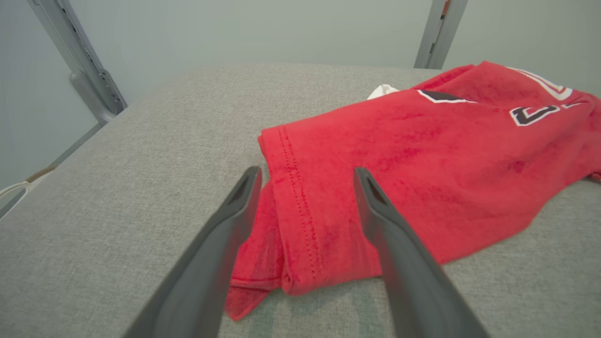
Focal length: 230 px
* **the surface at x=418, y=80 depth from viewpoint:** 12.2 inches
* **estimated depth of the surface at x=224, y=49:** 25.1 inches
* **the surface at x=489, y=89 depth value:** 8.3 inches
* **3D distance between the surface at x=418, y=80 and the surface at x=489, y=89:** 4.3 inches
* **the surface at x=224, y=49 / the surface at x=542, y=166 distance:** 27.4 inches
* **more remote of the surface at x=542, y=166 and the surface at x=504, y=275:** The surface at x=542, y=166
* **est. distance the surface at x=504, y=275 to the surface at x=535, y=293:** 0.7 inches
